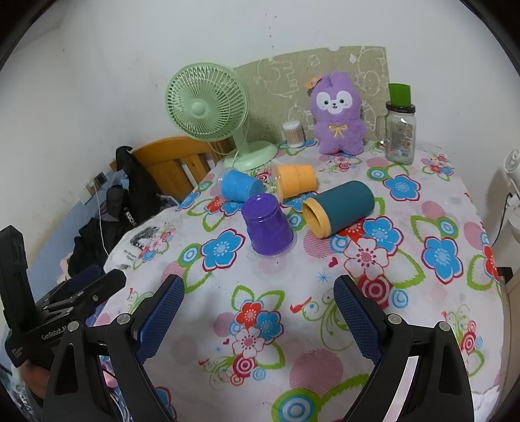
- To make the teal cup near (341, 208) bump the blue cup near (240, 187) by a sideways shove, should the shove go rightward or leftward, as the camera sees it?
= leftward
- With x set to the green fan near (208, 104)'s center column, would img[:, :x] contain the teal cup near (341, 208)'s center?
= no
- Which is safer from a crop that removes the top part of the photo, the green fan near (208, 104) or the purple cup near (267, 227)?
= the purple cup
